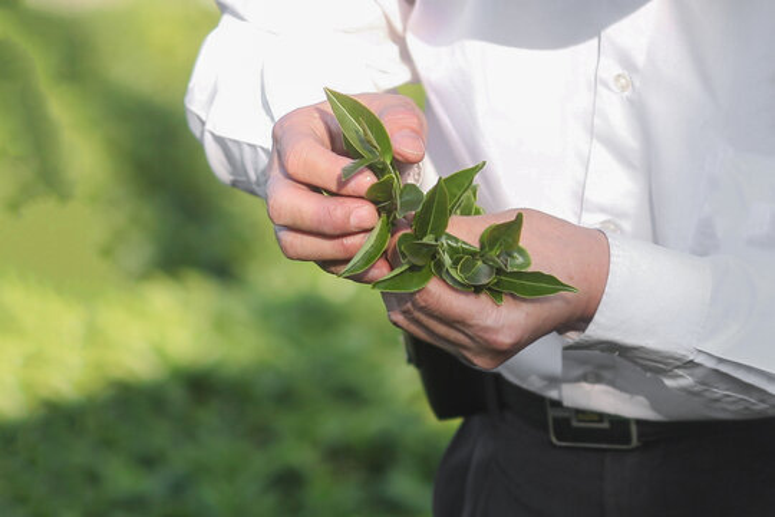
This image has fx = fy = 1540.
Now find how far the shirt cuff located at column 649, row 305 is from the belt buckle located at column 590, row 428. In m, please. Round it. It comes to 0.13 m.
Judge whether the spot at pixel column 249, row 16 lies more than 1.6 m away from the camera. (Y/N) N.
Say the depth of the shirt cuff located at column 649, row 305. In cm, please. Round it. That's 79 cm.
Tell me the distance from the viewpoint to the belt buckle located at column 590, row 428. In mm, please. 892 mm, roughly.
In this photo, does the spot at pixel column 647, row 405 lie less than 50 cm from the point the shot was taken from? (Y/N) N.
